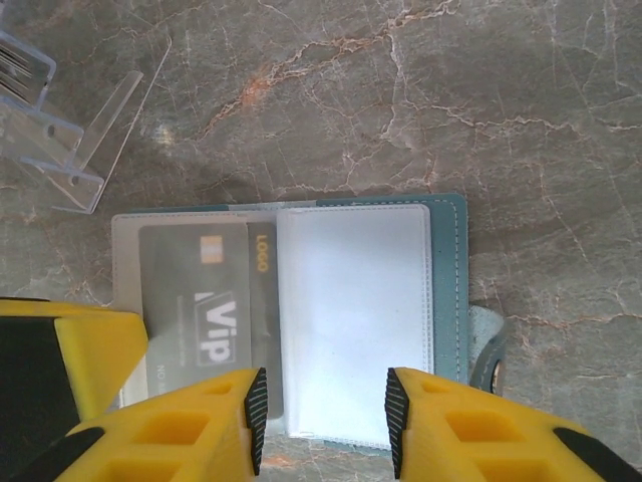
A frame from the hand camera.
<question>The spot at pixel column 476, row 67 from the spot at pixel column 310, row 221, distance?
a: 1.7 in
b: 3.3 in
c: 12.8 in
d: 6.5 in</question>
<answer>b</answer>
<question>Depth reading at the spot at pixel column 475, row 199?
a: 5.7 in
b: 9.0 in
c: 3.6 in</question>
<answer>a</answer>
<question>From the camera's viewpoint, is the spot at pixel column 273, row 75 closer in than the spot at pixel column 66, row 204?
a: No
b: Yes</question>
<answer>b</answer>
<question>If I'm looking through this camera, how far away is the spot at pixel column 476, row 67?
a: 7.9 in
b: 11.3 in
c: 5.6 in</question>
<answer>c</answer>
